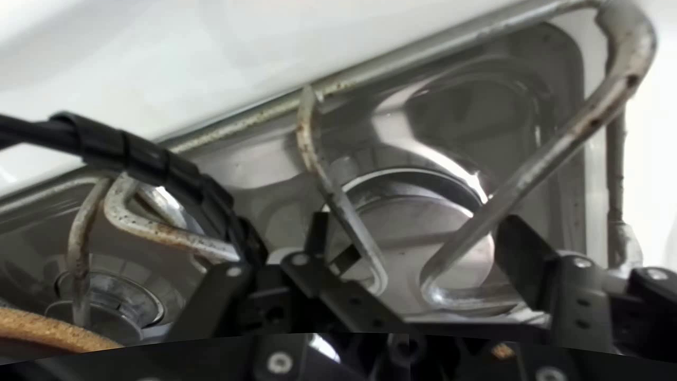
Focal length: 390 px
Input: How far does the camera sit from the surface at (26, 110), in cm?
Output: 19.2
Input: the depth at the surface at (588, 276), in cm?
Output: 11.3
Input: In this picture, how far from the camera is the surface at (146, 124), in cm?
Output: 19.3
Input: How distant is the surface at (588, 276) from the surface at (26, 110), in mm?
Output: 249
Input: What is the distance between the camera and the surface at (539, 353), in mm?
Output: 82
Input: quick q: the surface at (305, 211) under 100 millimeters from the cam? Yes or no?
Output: no
